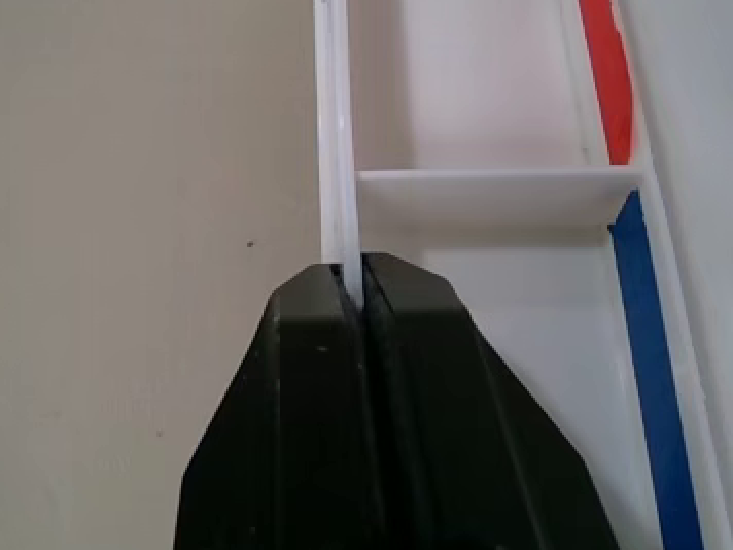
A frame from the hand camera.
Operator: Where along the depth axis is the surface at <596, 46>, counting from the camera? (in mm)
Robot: roughly 122 mm
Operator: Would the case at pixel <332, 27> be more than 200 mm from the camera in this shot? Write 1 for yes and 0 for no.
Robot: 0
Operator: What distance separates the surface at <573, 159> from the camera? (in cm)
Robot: roughly 11.7 cm
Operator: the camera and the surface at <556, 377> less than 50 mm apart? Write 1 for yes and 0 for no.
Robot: 0
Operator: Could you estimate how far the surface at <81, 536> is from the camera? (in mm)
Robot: roughly 128 mm
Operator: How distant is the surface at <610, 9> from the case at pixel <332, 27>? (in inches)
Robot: roughly 1.7 in
